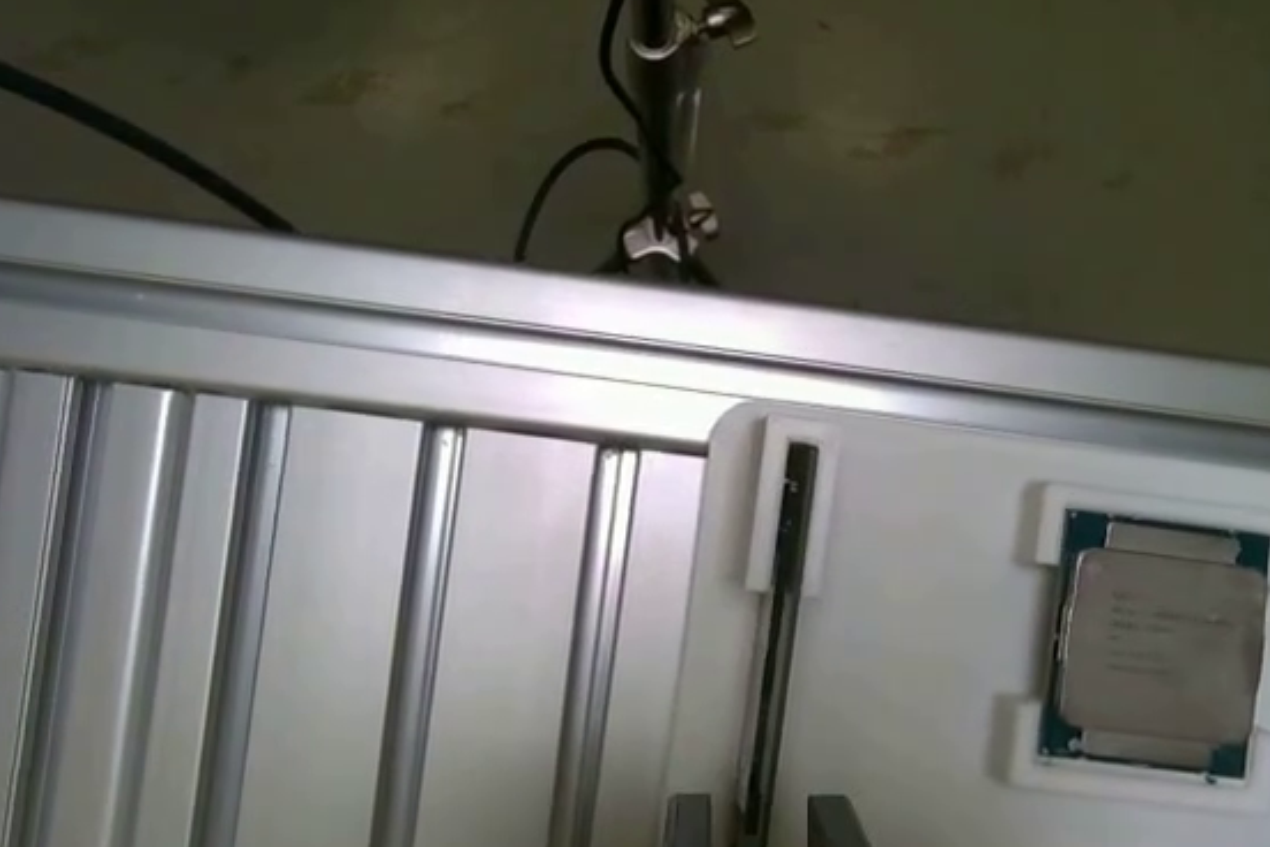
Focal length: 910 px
the processor chip width estimate	43 millimeters.
sensor-to-processor chip distance	187 millimeters.
